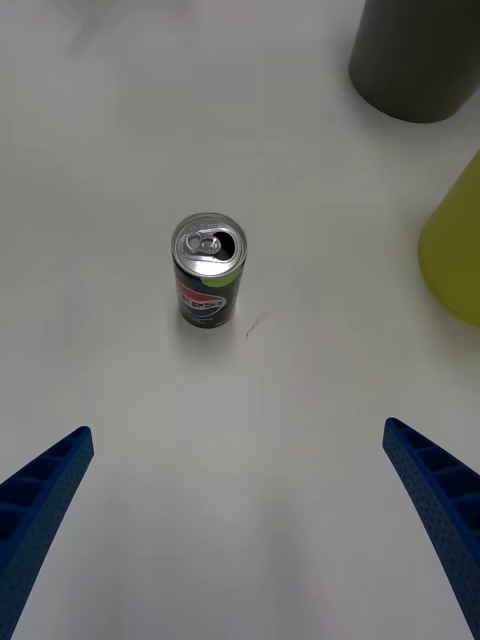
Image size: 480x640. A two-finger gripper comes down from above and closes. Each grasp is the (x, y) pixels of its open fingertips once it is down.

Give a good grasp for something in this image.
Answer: [[159, 262], [256, 269]]

